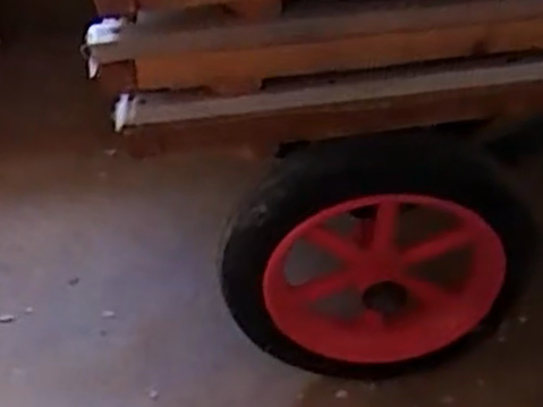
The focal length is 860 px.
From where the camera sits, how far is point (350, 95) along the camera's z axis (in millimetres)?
571

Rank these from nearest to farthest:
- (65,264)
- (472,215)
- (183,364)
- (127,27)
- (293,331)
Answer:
(127,27) < (472,215) < (293,331) < (183,364) < (65,264)

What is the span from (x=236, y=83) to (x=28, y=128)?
2.446ft

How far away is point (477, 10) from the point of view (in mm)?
535

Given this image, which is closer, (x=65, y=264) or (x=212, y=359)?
(x=212, y=359)

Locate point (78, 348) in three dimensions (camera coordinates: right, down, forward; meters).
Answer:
(-0.208, 0.157, 0.926)

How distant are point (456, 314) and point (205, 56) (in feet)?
1.256

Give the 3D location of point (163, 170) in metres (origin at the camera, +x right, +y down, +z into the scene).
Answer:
(-0.134, -0.041, 1.070)

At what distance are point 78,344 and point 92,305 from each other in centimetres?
5.0

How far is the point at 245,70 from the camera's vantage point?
0.550m

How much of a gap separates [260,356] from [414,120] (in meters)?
0.380

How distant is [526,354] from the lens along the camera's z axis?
87.9cm

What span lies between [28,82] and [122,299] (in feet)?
1.957

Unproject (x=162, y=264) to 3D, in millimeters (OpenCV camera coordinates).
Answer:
(-126, 71, 995)

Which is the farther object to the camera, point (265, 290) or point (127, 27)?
point (265, 290)

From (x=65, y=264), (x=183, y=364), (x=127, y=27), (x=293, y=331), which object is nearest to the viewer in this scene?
(x=127, y=27)

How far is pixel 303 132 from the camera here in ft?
1.870

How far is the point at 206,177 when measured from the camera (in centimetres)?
103.7

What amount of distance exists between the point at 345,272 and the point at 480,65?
0.285m

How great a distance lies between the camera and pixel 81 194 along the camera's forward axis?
111.1cm

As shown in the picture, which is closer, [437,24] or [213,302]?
[437,24]

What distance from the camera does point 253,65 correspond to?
0.546 metres

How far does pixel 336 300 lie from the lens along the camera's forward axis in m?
0.810
